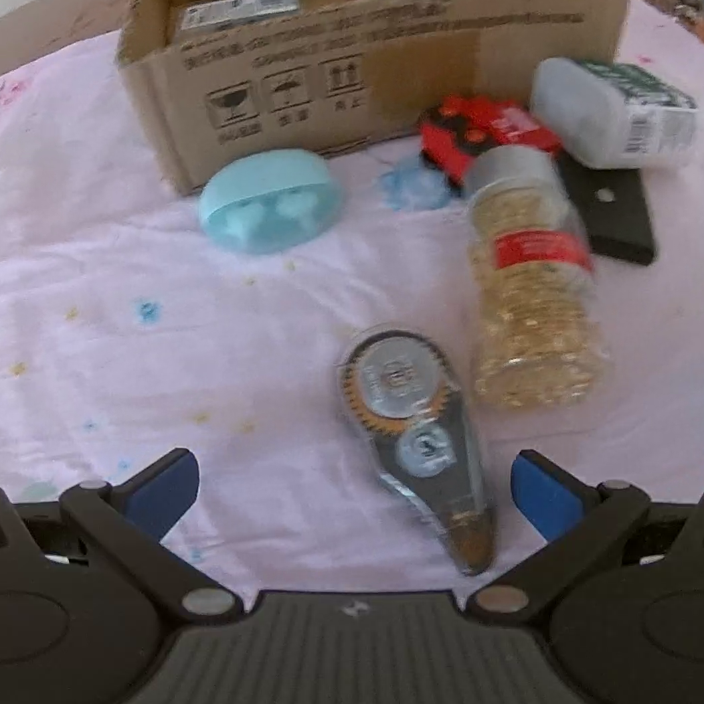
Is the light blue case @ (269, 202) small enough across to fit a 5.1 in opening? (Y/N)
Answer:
Y
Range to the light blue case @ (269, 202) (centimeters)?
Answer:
19.1 cm
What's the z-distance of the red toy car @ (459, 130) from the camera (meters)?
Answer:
0.200 m
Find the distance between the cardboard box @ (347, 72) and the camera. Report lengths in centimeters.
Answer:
19.2 cm
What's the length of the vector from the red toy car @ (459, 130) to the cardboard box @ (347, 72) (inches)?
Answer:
2.1 in
